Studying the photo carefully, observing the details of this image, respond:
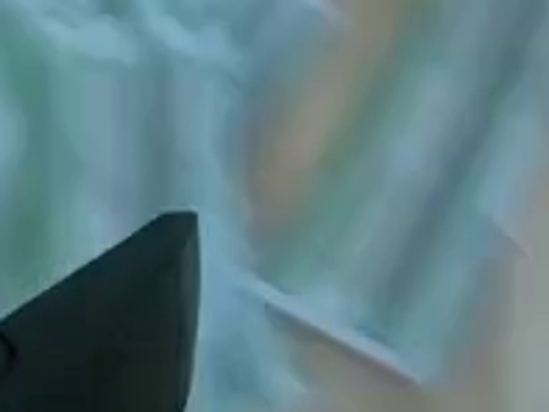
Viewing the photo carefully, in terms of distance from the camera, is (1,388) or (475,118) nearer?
(1,388)

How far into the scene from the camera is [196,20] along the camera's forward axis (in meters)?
0.18

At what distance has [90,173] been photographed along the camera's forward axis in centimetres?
17.4

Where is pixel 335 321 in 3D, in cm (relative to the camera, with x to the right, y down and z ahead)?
(1.1, 2.0, 16.7)

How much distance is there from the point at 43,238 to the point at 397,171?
0.07 metres

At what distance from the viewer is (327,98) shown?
18.3 centimetres

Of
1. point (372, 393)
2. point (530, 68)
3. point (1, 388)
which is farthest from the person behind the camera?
point (530, 68)

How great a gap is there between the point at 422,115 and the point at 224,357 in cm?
6.1

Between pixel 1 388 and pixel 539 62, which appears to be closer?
pixel 1 388

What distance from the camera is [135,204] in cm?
17.2

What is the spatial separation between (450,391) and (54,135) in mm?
88

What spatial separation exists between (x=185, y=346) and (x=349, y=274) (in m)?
0.07

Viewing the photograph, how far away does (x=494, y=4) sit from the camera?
0.19 metres

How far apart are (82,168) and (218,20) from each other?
4.0 cm

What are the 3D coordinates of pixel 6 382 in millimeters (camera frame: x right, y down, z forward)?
(-19, 13, 69)

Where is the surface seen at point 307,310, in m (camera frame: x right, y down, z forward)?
(0.006, 0.018, 0.167)

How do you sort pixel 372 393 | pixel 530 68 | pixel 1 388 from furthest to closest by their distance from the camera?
pixel 530 68, pixel 372 393, pixel 1 388

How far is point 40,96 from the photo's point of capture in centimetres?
18.0

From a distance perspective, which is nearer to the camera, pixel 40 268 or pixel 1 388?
pixel 1 388

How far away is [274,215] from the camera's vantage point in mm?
174

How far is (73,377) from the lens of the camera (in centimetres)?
7.0

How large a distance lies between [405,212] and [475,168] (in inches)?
0.67

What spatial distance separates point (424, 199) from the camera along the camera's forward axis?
0.17 metres
